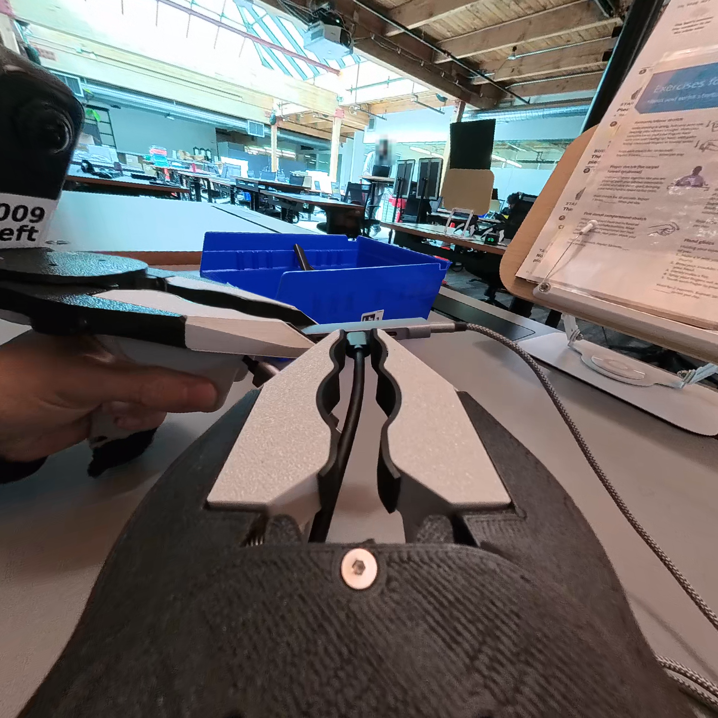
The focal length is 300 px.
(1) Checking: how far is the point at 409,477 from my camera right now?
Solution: Approx. 6.8cm
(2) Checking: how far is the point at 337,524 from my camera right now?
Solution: Approx. 18.2cm
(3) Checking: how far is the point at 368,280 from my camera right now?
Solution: Approx. 34.9cm
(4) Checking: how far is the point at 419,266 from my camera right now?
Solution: Approx. 39.7cm
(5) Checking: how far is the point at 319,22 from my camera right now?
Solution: Approx. 402.8cm
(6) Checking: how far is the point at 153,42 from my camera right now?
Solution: Approx. 450.0cm
